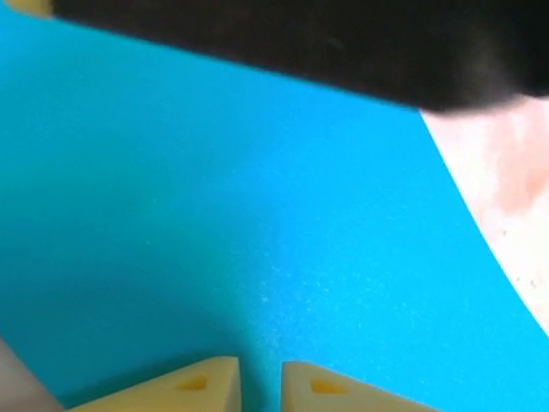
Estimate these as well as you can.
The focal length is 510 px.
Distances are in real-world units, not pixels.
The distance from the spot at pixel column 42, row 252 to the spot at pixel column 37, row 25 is 3 centimetres.
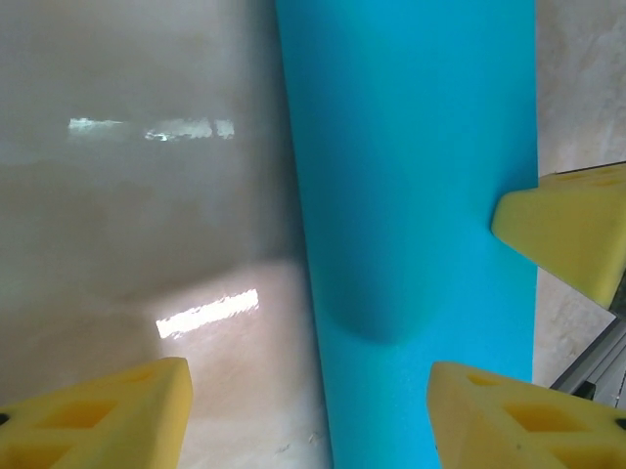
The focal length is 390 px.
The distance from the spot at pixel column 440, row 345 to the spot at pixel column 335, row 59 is 9 centimetres.
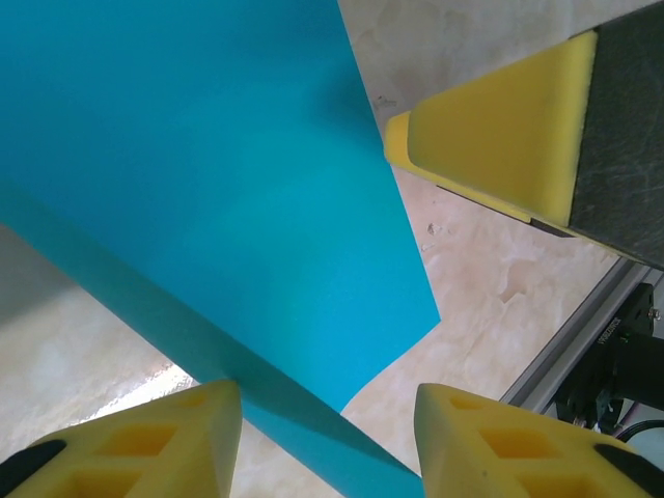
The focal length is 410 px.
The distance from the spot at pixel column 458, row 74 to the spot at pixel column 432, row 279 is 11 centimetres.
